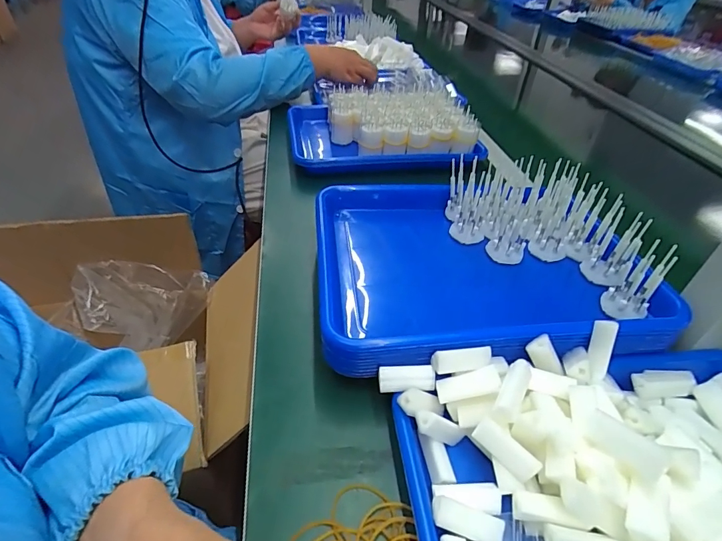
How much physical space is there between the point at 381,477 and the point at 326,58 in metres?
0.85

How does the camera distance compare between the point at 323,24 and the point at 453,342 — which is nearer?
the point at 453,342

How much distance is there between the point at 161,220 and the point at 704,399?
700 millimetres

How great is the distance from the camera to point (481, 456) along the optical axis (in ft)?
1.03

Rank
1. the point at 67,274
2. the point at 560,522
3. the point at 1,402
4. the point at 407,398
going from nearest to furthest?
the point at 1,402, the point at 560,522, the point at 407,398, the point at 67,274

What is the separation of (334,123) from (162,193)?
0.56m

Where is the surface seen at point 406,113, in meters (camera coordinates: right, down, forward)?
(0.078, -0.269, 0.688)

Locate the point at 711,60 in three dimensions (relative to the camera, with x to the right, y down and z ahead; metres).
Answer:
(1.112, -0.665, 1.270)

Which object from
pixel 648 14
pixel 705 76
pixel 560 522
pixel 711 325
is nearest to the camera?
pixel 560 522

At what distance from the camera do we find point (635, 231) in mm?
396

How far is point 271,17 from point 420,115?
2.269 feet

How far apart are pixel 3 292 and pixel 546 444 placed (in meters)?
0.39

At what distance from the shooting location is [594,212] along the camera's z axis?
43.7 centimetres

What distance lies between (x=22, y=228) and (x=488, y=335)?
0.67 m

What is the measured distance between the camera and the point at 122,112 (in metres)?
0.91

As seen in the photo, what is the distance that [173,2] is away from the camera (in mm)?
788

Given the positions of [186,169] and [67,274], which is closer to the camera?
[67,274]

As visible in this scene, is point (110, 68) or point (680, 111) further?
point (680, 111)

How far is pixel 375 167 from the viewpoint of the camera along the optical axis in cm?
65.7

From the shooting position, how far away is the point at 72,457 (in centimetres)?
22.5

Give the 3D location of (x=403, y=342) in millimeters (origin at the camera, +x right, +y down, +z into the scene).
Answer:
(34, 58, 321)

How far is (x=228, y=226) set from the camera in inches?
43.25

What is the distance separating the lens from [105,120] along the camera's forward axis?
93.9 cm
